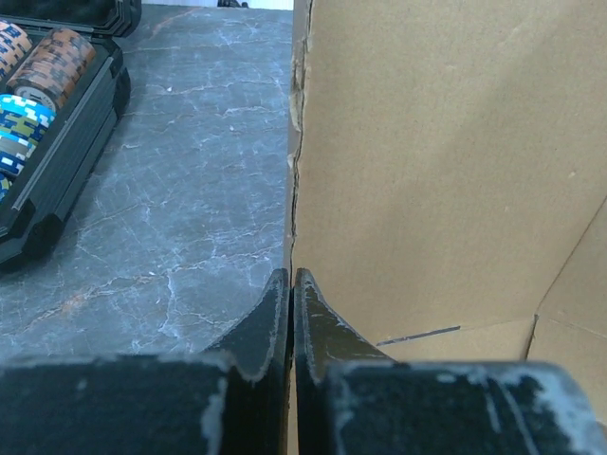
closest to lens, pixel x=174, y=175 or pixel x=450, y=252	Pixel x=450, y=252
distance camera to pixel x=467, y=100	7.6 in
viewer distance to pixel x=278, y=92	15.6 in
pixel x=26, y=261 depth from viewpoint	9.8 in
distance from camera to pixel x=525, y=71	7.7 in
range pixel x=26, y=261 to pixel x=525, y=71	11.7 in
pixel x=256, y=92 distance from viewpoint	15.5 in
